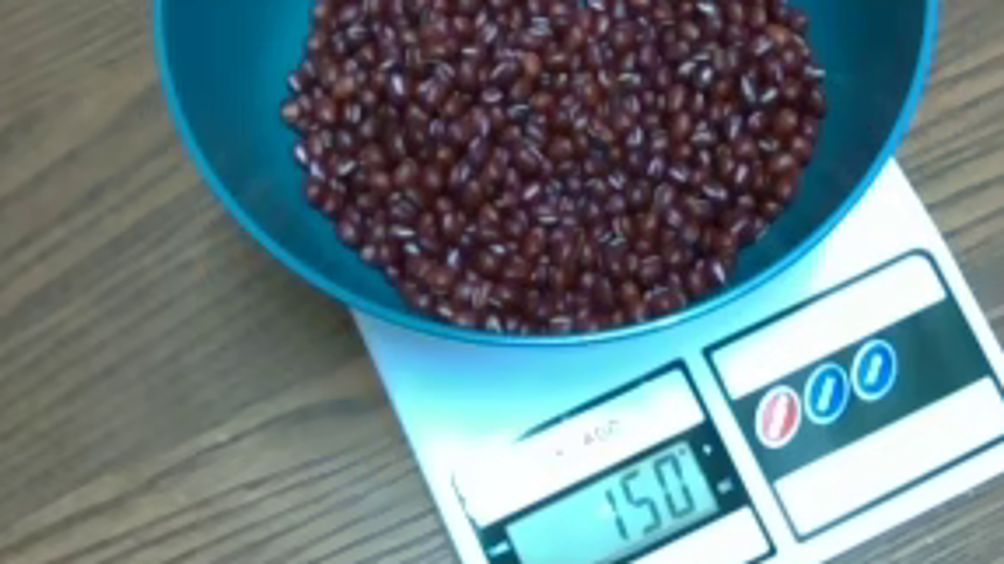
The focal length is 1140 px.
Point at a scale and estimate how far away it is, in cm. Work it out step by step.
Location: (659, 464)
Edges: (438, 515), (956, 269)
Size in pixels = √((956 - 438)² + (515 - 269)²) = 573 px
Actual size ≈ 15.3 cm
Depth = focal length · actual size / size in pixels = 1140 · 15.3 / 573 = 30.4 cm
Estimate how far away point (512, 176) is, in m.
0.282
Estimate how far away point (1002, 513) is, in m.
0.307
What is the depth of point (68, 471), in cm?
31.8
